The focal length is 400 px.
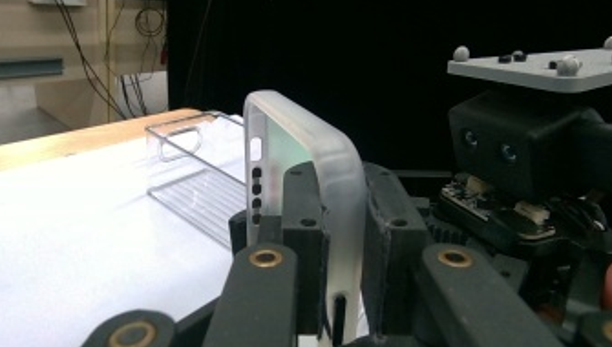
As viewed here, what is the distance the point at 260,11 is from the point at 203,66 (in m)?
0.289

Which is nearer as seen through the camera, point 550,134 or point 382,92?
point 550,134

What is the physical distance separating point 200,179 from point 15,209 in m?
0.164

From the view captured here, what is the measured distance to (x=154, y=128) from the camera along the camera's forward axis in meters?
0.382

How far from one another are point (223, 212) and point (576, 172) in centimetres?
31.4

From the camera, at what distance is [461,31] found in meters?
1.019

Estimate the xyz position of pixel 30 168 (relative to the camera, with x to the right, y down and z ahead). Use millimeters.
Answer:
(-287, -5, 402)

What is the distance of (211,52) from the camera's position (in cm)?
143.8

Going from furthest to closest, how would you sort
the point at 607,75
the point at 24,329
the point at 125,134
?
the point at 125,134, the point at 24,329, the point at 607,75

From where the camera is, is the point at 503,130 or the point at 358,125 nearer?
the point at 503,130

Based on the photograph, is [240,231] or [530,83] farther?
[240,231]

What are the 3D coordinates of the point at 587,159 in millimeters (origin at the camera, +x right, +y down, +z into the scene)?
(91, -4, 130)

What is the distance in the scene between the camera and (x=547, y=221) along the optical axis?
14.3cm

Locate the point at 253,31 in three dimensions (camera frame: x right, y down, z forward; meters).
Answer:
(-0.198, -0.527, 1.468)

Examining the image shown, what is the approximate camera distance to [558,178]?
134mm

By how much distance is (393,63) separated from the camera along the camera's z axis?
1.148 metres

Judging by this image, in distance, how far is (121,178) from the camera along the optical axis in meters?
0.421

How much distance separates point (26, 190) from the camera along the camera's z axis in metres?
0.370

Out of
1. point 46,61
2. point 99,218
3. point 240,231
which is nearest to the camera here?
point 240,231

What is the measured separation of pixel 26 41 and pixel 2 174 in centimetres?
115.8

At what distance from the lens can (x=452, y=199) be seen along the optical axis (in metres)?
0.166

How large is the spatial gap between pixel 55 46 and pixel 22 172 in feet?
3.913

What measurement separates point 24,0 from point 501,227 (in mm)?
1541
